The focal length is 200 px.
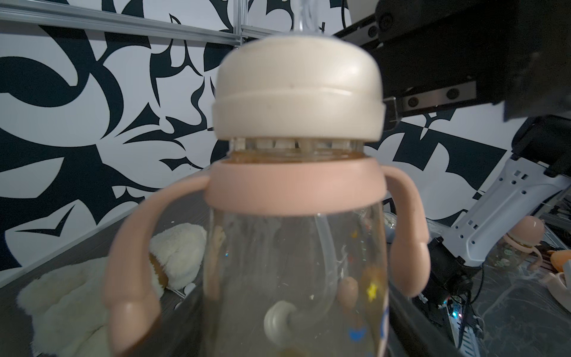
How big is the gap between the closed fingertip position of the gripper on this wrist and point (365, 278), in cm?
4.2

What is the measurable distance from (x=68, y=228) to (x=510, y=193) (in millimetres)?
859

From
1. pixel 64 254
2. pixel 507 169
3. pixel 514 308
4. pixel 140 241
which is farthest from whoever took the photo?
pixel 514 308

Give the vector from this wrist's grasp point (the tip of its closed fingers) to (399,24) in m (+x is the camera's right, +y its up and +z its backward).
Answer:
(0.057, 0.123, -0.009)

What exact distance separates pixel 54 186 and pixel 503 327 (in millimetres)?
997

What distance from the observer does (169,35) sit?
19.79 inches

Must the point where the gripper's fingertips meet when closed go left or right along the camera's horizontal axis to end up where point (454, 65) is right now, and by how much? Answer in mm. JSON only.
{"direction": "right", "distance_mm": 85}

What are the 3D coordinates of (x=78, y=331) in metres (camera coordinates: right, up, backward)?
(-0.272, -0.192, -0.256)

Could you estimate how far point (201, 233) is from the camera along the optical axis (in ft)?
1.340

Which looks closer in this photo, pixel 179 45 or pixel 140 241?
pixel 140 241

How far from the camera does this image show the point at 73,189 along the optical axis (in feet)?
1.410

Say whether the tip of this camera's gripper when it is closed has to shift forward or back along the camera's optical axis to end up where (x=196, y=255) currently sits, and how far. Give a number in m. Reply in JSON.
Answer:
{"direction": "forward", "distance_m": 0.275}

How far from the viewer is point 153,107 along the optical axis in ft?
1.753

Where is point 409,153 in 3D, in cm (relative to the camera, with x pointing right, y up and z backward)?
(39.7, 5.8, -66.9)

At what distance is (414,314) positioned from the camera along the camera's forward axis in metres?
0.063

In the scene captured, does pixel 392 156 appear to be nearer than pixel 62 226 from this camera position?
No

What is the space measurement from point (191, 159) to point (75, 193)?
30.7 cm

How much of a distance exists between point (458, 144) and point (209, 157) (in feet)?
2.794

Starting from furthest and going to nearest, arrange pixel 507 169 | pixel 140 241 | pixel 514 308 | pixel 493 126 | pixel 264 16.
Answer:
pixel 264 16 → pixel 493 126 → pixel 514 308 → pixel 507 169 → pixel 140 241

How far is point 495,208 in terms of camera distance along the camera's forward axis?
13.21 inches

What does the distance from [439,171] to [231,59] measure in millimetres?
791

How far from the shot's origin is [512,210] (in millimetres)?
319

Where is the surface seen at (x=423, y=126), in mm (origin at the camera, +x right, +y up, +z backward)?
(415, 132, -625)

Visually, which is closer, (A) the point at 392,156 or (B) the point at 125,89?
(B) the point at 125,89

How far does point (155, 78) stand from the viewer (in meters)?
0.516

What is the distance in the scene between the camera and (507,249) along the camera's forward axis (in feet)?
1.876

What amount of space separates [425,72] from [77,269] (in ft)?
1.521
